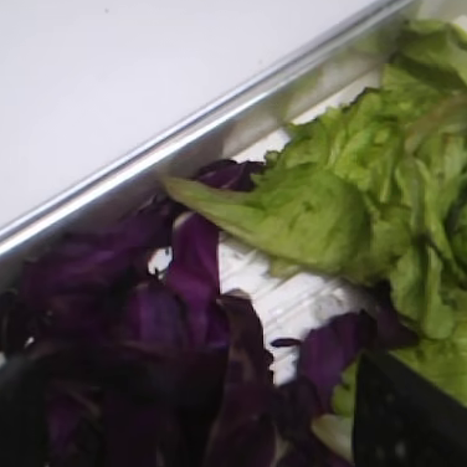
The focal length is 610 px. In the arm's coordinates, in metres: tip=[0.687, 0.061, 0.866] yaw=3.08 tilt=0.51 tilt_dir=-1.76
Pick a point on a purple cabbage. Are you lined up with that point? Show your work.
Purple cabbage: pixel (172, 396)
Where the gripper would land: (188, 381)
Error right in the picture ≈ -0.005 m
Error up in the picture ≈ -0.004 m
Picture right, in the arm's axes = (cos(yaw), sin(yaw)) = (cos(3.08), sin(3.08)) = (-0.998, 0.062)
Picture up, in the arm's axes = (-sin(yaw), cos(yaw)) = (-0.062, -0.998)
Move = error right · picture right + error up · picture up = -0.005 · (-0.998, 0.062) + (-0.004) · (-0.062, -0.998) = (0.005, 0.004) m
New position = tip + move = (0.687, 0.061) + (0.005, 0.004) = (0.692, 0.065) m
Distance to move = √(0.005² + 0.004²) = 0.006 m
Lined up (within 0.02 m)? 0.006 < 0.02, so yes
